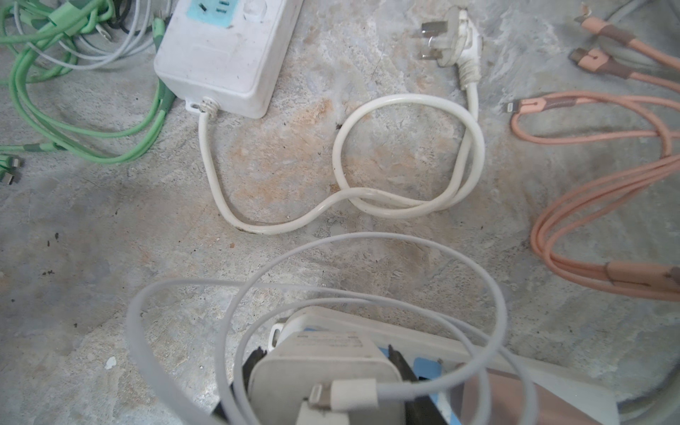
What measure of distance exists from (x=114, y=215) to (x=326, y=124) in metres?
0.180

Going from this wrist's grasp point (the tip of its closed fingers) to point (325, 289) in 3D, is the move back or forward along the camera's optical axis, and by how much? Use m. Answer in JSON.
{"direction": "forward", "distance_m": 0.078}

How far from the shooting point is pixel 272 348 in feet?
0.543

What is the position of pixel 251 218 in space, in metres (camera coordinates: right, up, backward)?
(-0.058, 0.007, -0.182)

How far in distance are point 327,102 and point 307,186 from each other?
6.7cm

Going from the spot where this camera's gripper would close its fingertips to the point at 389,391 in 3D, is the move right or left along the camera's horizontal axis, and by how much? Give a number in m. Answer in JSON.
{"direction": "right", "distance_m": 0.019}

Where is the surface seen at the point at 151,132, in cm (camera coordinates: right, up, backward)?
(-13.8, 7.1, -18.7)

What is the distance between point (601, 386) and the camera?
133 millimetres

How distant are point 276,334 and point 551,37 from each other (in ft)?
0.981

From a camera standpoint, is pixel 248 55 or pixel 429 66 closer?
pixel 248 55

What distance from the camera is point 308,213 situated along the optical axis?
0.571 feet

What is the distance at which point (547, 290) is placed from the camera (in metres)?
0.164

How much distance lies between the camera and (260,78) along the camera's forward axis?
0.166 m

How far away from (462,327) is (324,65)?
0.698 ft

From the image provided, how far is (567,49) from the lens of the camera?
0.611ft

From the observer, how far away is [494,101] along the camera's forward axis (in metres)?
0.184

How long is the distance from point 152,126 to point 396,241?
0.216 m

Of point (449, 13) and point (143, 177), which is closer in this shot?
point (449, 13)

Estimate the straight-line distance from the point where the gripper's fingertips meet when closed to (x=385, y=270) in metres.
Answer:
0.091

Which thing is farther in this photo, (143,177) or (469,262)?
(143,177)

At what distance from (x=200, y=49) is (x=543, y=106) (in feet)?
0.801

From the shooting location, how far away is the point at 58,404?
0.565 feet

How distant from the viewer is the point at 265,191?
184mm

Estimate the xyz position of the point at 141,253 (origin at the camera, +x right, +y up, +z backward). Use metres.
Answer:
(-0.143, -0.018, -0.184)

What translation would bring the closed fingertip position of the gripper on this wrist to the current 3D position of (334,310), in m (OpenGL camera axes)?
(0.006, -0.001, -0.067)
